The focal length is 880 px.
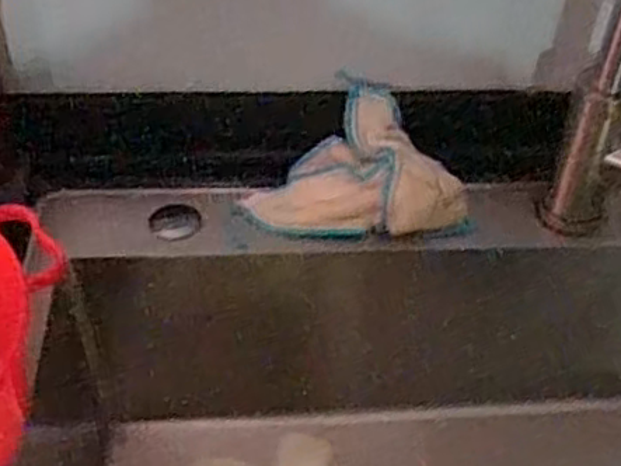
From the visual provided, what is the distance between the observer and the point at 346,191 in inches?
24.92

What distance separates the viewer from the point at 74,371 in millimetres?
698

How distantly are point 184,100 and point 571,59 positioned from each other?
0.290 m

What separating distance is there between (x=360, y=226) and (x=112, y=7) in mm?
238

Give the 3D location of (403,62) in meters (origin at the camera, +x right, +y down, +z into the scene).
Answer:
(0.069, -0.127, 0.655)

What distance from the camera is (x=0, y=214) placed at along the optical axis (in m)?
0.503

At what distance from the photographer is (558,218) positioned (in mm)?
653

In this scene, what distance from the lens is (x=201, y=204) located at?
657mm

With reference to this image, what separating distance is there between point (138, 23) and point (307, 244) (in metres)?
0.204

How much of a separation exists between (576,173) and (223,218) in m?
0.254

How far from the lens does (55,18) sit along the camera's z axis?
2.078 feet

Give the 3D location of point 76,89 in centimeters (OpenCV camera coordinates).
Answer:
(-17.2, -10.6, 65.7)

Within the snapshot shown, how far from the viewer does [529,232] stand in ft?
2.250

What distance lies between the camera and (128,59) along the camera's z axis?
659mm

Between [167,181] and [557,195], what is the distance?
0.977 ft

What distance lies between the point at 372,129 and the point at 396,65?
0.169 feet

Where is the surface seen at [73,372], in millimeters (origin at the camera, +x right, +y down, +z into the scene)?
(-185, 109, 696)

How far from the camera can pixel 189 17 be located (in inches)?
25.77
